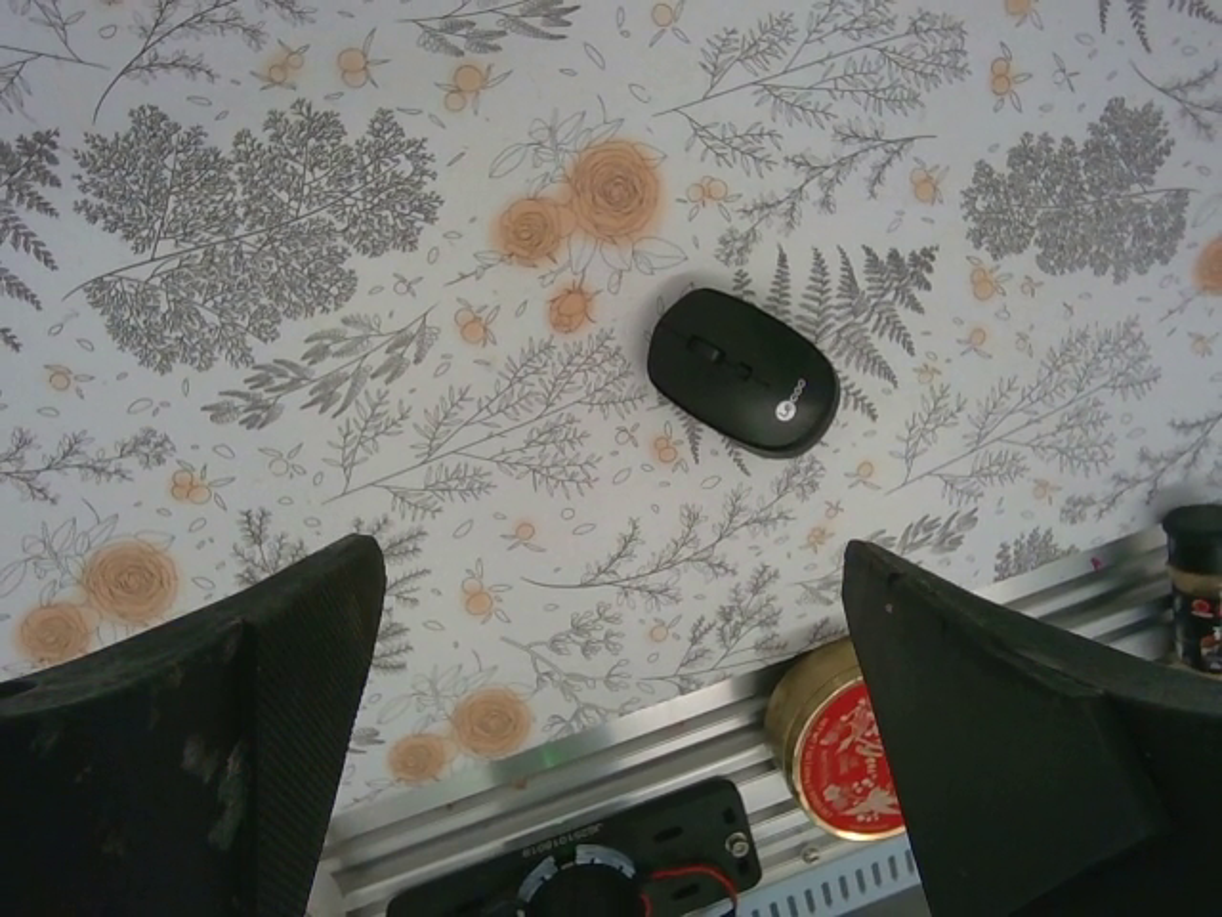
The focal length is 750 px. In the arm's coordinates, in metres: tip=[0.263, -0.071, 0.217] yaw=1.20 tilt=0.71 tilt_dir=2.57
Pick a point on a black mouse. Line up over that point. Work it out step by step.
Black mouse: at (732, 363)
Spot straight below the gripper: (538, 423)
Gap right in the image ≈ 0.085 m
Gap up in the image ≈ 0.029 m
Image right, in the arm's axes = (cos(yaw), sin(yaw)) = (cos(1.20), sin(1.20)) = (0.362, 0.932)
Image up, in the arm's axes = (-sin(yaw), cos(yaw)) = (-0.932, 0.362)
Move = gap right × image right + gap up × image up = 0.085 × (0.362, 0.932) + 0.029 × (-0.932, 0.362) = (0.004, 0.090) m
Goal = tip + move = (0.263, -0.071) + (0.004, 0.090) = (0.267, 0.019) m
Length of the move = √(0.004² + 0.090²) = 0.090 m
Lined up before the move (within 0.02 m)? 0.090 ≥ 0.02, so no
